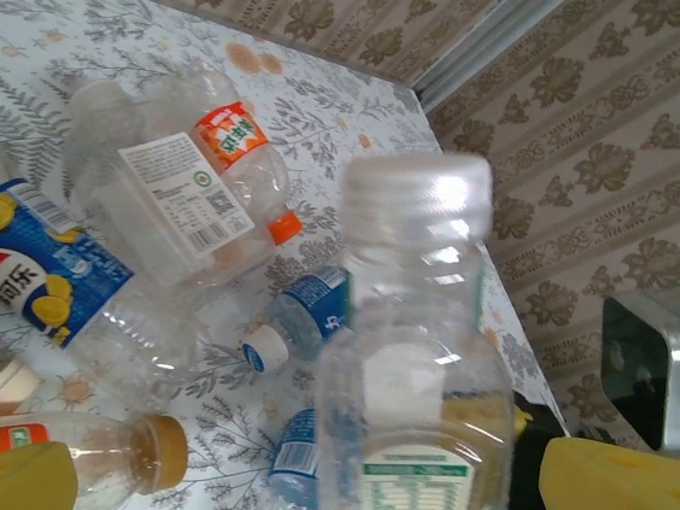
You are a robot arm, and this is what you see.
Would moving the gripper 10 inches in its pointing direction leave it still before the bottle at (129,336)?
no
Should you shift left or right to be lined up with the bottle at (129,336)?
left
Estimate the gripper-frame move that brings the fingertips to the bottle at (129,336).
left by 3.6 inches, down by 2.3 inches, forward by 5.5 inches
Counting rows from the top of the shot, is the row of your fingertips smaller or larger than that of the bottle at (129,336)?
larger
